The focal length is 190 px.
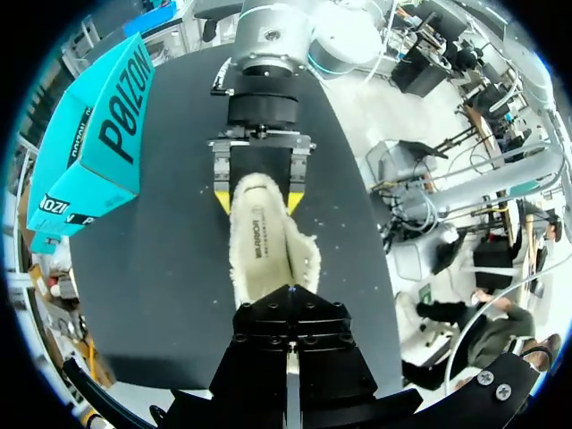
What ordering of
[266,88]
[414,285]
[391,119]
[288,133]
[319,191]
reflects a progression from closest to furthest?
1. [266,88]
2. [288,133]
3. [319,191]
4. [414,285]
5. [391,119]

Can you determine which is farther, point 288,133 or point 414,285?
point 414,285

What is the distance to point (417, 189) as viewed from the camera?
822 millimetres

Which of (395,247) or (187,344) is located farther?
(395,247)

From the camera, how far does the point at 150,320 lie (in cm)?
21.5

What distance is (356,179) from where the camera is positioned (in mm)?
320

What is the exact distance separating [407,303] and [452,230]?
625 mm

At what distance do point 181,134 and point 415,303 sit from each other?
1.636 metres

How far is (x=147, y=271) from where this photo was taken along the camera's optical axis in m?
0.229

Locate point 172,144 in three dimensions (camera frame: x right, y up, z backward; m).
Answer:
(-0.209, 0.132, -0.265)

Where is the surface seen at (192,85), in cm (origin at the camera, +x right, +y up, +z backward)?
(-21.2, 28.8, -28.8)

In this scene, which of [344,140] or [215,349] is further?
[344,140]

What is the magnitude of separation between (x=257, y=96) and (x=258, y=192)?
12.3 centimetres

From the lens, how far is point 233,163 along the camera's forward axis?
11.05 inches

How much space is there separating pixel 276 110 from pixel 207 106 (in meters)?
0.202

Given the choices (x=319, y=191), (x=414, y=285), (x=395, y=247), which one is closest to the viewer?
(x=319, y=191)

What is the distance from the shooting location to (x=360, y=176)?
32.3 cm

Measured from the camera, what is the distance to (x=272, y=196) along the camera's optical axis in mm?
247

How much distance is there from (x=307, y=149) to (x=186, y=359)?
0.378 metres

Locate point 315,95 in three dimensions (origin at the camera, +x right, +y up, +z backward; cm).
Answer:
(5.2, 26.5, -33.7)

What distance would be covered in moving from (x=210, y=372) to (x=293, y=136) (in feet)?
1.261

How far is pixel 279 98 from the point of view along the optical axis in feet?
0.582

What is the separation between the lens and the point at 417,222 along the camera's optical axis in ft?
2.932
